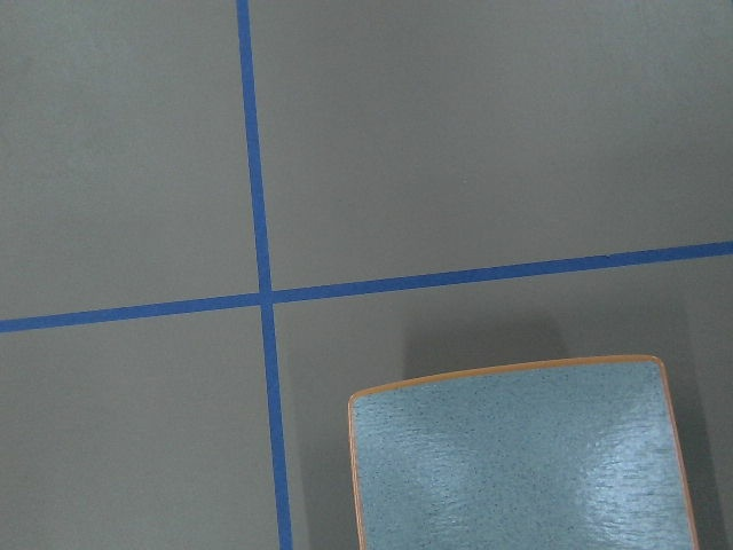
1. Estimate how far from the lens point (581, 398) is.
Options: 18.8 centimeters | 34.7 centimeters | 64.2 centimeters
34.7 centimeters
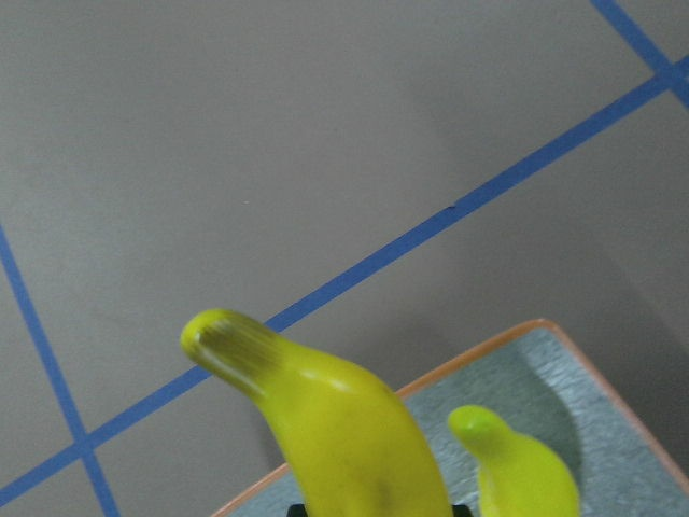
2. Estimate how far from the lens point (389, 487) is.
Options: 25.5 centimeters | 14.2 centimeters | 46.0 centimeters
14.2 centimeters
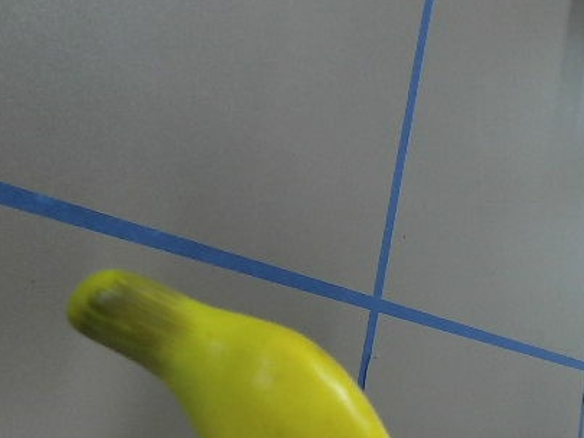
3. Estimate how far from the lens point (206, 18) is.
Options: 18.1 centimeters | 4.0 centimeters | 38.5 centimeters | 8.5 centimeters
38.5 centimeters
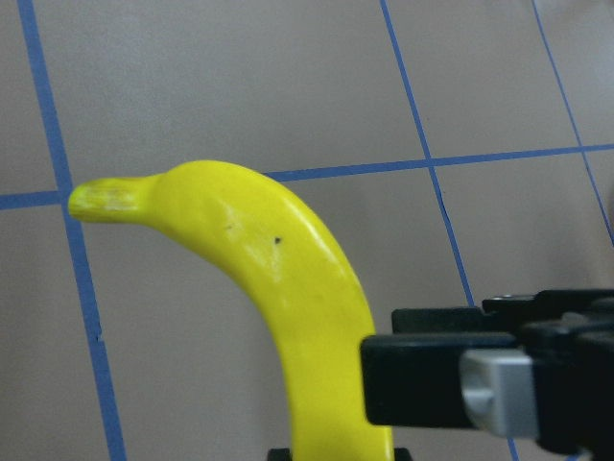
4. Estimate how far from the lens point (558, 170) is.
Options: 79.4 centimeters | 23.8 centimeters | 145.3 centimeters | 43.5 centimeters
43.5 centimeters
